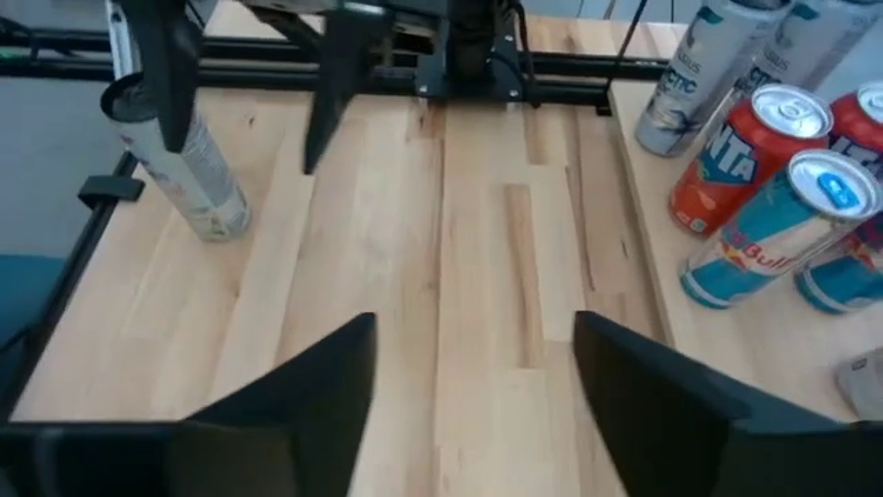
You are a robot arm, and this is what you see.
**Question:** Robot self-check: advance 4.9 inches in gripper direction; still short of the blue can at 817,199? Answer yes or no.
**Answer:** Yes

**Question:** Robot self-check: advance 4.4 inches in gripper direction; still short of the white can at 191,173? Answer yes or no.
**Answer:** Yes

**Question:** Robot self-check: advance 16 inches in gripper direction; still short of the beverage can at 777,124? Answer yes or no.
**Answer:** No

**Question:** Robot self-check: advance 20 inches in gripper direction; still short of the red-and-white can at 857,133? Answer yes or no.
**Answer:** No

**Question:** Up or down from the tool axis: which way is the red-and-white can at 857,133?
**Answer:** Up

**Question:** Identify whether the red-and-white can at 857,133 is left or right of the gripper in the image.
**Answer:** Right

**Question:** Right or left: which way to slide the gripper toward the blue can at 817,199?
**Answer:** Right

